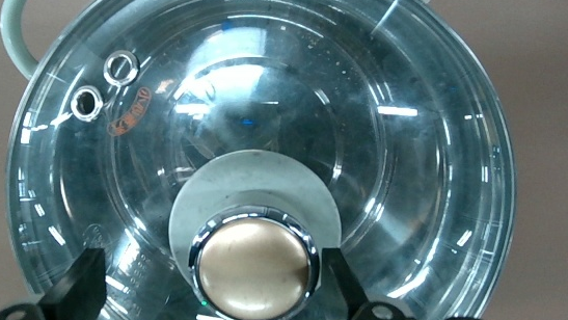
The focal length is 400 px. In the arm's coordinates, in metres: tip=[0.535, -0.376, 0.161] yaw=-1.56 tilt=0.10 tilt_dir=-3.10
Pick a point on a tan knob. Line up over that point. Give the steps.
Tan knob: at (253, 267)
Spot straight below the gripper: (213, 259)
Gap right in the picture ≈ 0.015 m
Gap up in the picture ≈ 0.013 m
Picture right, in the arm's axes = (cos(yaw), sin(yaw)) = (cos(-1.56), sin(-1.56)) = (0.011, -1.000)
Picture up, in the arm's axes = (-sin(yaw), cos(yaw)) = (1.000, 0.011)
Move = gap right × picture right + gap up × picture up = 0.015 × (0.011, -1.000) + 0.013 × (1.000, 0.011) = (0.013, -0.015) m
Target = tip + move = (0.535, -0.376) + (0.013, -0.015) = (0.548, -0.391) m
Length of the move = √(0.013² + (-0.015)²) = 0.01985 m
Lined up before the move (within 0.02 m)? 0.01985 < 0.02, so yes
